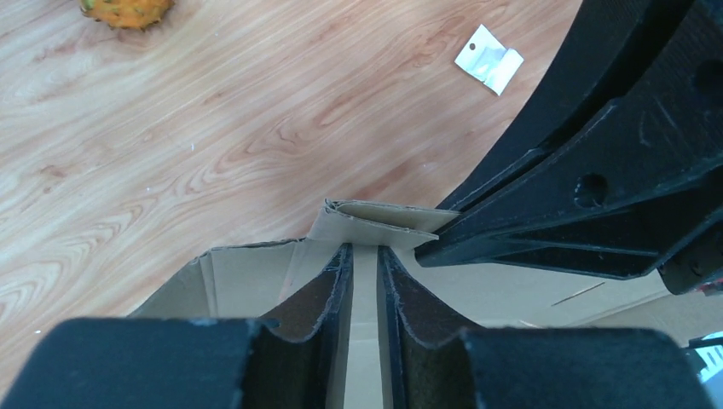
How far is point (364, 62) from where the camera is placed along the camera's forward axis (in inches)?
16.05

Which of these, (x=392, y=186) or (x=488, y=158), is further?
(x=392, y=186)

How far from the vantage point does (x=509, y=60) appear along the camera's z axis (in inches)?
16.30

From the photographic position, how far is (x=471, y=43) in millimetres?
410

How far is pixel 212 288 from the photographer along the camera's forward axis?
0.457 ft

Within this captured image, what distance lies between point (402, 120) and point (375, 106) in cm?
3.4

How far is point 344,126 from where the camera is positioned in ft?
1.328

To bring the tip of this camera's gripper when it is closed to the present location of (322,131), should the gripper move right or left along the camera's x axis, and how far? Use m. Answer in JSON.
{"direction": "left", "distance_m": 0.048}

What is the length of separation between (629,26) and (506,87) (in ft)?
1.247

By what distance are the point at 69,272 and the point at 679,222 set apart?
49.0 cm

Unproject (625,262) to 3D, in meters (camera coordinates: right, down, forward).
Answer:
(0.088, 0.018, 0.125)

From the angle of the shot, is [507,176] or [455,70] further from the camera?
[455,70]

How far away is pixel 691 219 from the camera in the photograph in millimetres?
85

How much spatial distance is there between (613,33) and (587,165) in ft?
0.091

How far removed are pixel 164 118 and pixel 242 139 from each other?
8.5 cm

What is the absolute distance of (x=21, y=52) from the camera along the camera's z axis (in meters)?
0.381

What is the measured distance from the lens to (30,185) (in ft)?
1.245

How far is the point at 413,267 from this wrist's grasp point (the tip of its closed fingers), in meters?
0.026

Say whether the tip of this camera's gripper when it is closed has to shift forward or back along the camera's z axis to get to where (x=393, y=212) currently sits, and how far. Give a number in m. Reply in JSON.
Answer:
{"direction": "back", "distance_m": 0.029}

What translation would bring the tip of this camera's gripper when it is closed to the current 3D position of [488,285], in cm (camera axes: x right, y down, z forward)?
(6.5, 2.4, 4.5)

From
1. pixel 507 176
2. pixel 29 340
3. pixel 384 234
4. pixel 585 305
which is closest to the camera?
pixel 507 176

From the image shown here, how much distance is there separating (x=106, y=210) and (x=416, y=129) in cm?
34.3

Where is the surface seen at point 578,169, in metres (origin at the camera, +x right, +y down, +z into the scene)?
(0.050, -0.009, 0.087)

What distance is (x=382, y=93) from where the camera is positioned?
1.340 ft

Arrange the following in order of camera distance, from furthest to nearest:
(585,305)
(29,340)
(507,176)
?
(29,340)
(585,305)
(507,176)

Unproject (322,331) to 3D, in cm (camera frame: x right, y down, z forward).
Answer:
(-0.8, 2.2, 6.7)

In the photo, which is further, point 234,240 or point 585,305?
point 234,240
